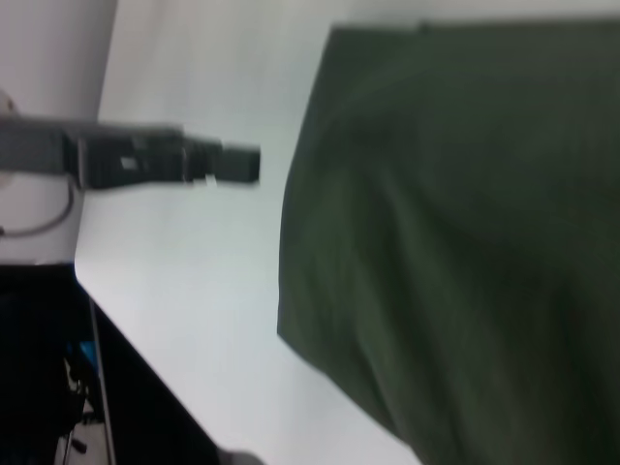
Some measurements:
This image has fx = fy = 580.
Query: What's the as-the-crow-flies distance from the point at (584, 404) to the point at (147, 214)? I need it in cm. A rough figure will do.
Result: 48cm.
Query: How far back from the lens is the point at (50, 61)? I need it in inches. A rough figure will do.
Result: 30in.
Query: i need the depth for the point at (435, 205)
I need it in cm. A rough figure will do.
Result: 30cm.
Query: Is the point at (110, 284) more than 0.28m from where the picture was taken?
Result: Yes.
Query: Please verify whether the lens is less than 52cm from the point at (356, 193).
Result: Yes.
